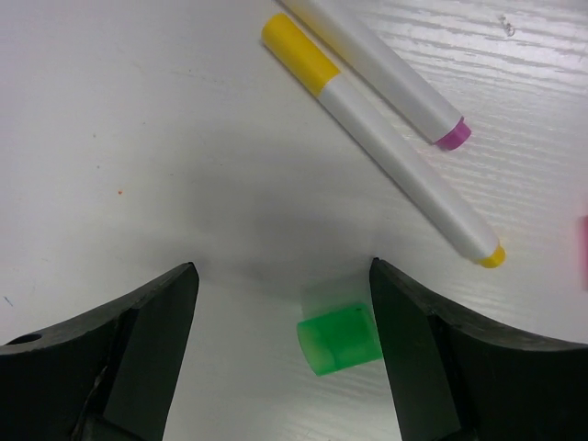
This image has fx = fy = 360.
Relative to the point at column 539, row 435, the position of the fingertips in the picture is higher.
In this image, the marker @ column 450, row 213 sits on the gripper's right.
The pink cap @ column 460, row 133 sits 0.126 meters from the camera.
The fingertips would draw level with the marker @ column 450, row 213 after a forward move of 0.007 meters.
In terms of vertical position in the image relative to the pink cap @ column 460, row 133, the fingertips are further down.
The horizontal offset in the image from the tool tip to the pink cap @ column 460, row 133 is 0.063 meters right.
